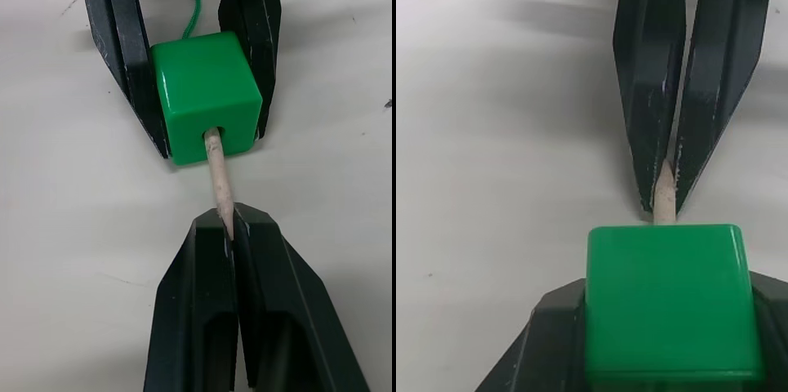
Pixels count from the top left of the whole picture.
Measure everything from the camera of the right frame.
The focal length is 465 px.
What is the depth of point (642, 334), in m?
0.073
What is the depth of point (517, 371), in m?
0.064
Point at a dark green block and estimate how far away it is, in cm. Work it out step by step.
Pixel: (671, 302)
Endpoints: (586, 321), (755, 321)
Apparent size = 755 - 586 = 169 px
Physical size: about 2.7 cm
Depth = focal length * physical size / apparent size = 465 * 2.7 / 169 = 7.4 cm
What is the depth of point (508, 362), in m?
0.069
